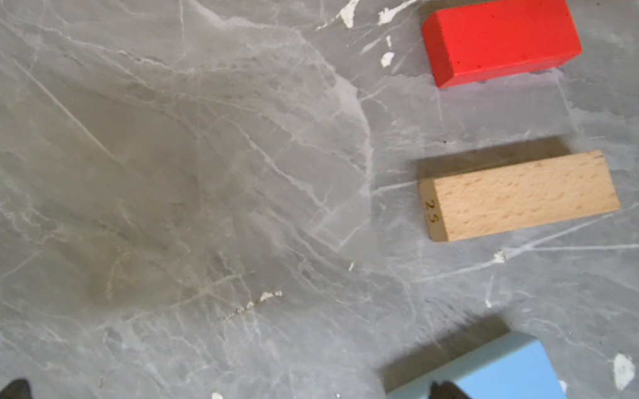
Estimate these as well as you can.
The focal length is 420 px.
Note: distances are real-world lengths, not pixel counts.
spatial distance the point at <69, 391> to the point at <99, 118>:
4.1 in
spatial distance the point at <261, 24> to the point at <389, 338>:
5.5 in
spatial distance the point at <541, 197> to the point at <556, 163>:
0.6 in
the point at <556, 163> distance from lens:
7.9 in
